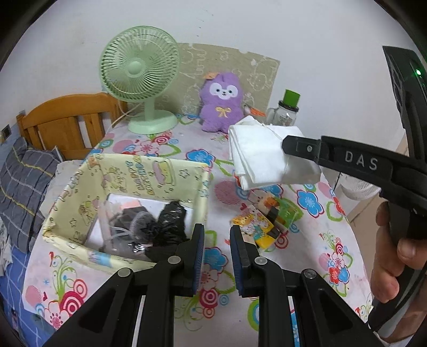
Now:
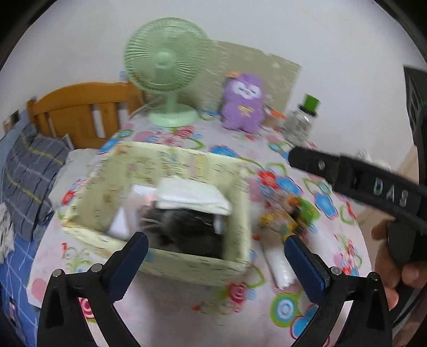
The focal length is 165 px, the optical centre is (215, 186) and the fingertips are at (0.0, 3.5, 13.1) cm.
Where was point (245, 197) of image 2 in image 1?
[202, 201]
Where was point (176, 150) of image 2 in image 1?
[141, 159]
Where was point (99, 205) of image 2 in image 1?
[75, 216]
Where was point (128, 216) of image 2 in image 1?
[102, 225]
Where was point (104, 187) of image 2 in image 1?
[79, 198]
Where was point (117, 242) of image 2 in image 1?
[82, 248]
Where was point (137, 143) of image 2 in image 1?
[106, 154]
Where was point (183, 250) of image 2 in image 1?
[148, 256]
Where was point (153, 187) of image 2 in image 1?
[127, 195]
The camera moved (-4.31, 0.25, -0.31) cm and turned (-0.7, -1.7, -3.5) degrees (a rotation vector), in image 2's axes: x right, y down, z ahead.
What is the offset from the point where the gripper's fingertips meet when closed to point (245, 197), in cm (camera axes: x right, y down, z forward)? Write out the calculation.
Same point in image 1: (202, 201)
Lens distortion: small
Without the rotation = (202, 201) rotated by (0.7, 1.7, 3.5) degrees = (206, 198)
Shift in x = 206 - 245 = -39 px
Pixels from centre = 206 - 215 = -9 px
Depth = (focal length * move right - pixels from centre * move ahead) / shift = (165 * (-4.31) - (-9) * (-0.31)) / (-39) = (-711.15 - 2.79) / (-39) = -713.94 / (-39) = 18.3 cm
Right of the camera = (x - centre x) * depth / focal length = (245 - 215) * 18.3 / 165 = 3.3 cm
Down from the camera = (y - centre y) * depth / focal length = (197 - 186) * 18.3 / 165 = 1.2 cm
Offset = (right, down, depth) - fingertips = (3.3, 1.2, 18.3) - (0.0, 3.5, 13.1) = (3.3, -2.3, 5.2) cm
Would closing now pinch that exact spot? no
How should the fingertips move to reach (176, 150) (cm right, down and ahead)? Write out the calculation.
Same point in image 1: (141, 159)
Lens distortion: too large to triangulate
Estimated depth ≈ 22.4 cm
Right of the camera ≈ -5.5 cm
Down from the camera ≈ -5.1 cm
Offset = (right, down, depth) - fingertips = (-5.5, -5.1, 22.4) - (0.0, 3.5, 13.1) = (-5.5, -8.6, 9.3) cm
Would closing now pinch that exact spot? no
